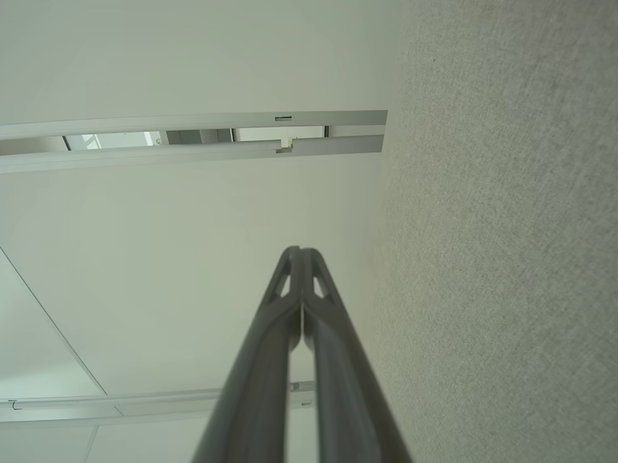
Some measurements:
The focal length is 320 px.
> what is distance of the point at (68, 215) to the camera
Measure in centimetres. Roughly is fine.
73 centimetres from the camera.
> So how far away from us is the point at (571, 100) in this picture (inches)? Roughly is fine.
Somewhere near 6 inches.
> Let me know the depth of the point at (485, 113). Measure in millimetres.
Approximately 197 millimetres.
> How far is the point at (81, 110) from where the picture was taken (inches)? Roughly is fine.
24 inches, roughly.
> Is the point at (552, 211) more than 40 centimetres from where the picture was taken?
no
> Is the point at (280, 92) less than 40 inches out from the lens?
yes
